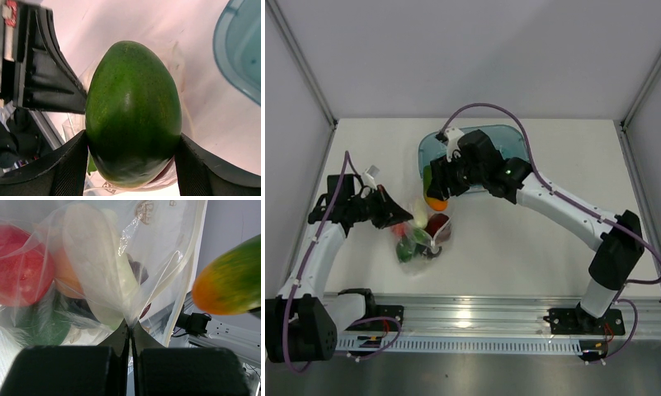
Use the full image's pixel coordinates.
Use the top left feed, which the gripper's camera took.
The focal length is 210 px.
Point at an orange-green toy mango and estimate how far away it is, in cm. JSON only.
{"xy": [132, 112], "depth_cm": 11.6}
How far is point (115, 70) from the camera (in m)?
0.121
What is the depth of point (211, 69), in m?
0.361
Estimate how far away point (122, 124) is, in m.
0.118
